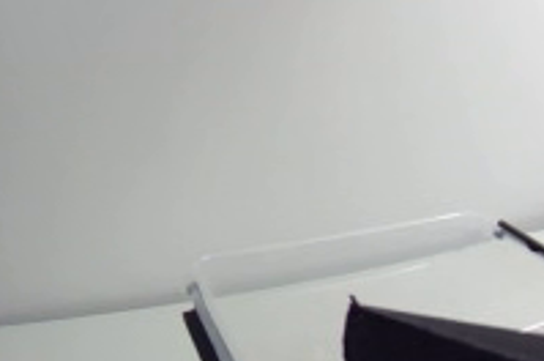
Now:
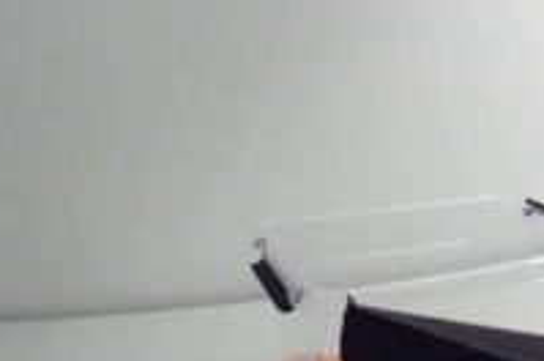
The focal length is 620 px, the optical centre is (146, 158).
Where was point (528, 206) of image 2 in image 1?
[500, 229]
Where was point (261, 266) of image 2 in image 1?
[192, 318]
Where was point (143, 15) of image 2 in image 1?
out of view
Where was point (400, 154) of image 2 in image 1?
[349, 140]
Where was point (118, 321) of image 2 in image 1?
[44, 333]
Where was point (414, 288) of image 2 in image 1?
out of view
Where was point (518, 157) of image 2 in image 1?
[476, 139]
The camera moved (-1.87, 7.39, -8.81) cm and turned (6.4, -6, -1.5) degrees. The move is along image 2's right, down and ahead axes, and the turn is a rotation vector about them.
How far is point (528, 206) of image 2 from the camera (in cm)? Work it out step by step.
In image 1: (500, 229)
Lens distortion: too large to triangulate
Depth by eye ≈ 51.2 cm
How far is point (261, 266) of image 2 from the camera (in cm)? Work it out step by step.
In image 1: (192, 318)
Lens distortion: small
With the camera's turn undone = (192, 318) rotated by (-6.4, 6, 1.5) degrees = (256, 399)
Shift in y = 399 - 266 = 133 px
Pixels from centre = 399 - 158 = 241 px
Depth = (focal length * move down - pixels from centre * move ahead) / shift = (620 * 7.39 - 241 * (-8.81)) / 133 = (4581.8 - (-2123.21)) / 133 = 6705.01 / 133 = 50.4 cm
